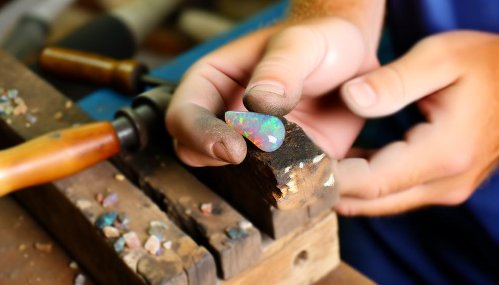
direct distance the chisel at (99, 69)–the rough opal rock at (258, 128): 22.9 cm
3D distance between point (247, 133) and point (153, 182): 8.3 cm
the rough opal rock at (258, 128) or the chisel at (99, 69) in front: the rough opal rock
